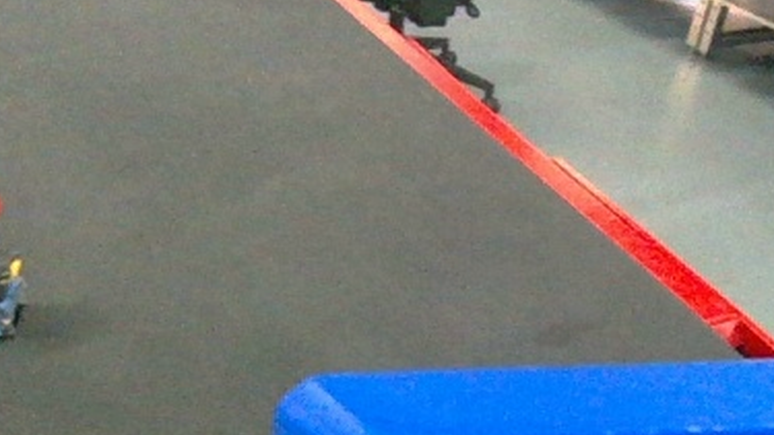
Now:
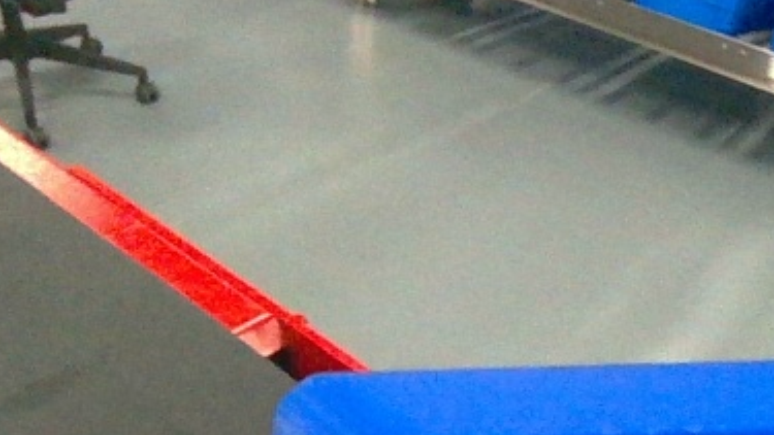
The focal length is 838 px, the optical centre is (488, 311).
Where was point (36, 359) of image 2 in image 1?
[555, 308]
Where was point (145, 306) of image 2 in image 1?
[633, 284]
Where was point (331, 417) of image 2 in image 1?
on the gripper
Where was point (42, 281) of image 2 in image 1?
[549, 247]
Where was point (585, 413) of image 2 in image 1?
on the gripper
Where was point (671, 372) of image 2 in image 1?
on the gripper
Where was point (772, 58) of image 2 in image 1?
out of view
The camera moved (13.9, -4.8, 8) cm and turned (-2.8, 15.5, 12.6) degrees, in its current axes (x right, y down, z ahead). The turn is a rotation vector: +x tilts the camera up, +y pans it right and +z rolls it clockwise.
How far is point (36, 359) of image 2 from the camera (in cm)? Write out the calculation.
Same point in image 1: (555, 308)
Lens distortion: small
Without the rotation = (555, 308) rotated by (2.8, -15.5, -12.6) degrees = (321, 277)
Shift in x = 321 − 36 = 285 px
Pixels from centre = 321 − 488 = -167 px
Depth = (focal length × move right − pixels from centre × move ahead) ÷ shift = (838 × 13.9 − (-167) × 8) ÷ 285 = (11648.2 − (-1336)) ÷ 285 = 12984.2 ÷ 285 = 45.6 cm
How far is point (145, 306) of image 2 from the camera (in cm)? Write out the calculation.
Same point in image 1: (633, 284)
Lens distortion: small
Without the rotation = (633, 284) rotated by (2.8, -15.5, -12.6) degrees = (393, 237)
Shift in x = 393 − 145 = 248 px
Pixels from centre = 393 − 488 = -95 px
Depth = (focal length × move right − pixels from centre × move ahead) ÷ shift = (838 × 13.9 − (-95) × 8) ÷ 248 = (11648.2 − (-760)) ÷ 248 = 12408.2 ÷ 248 = 50.0 cm
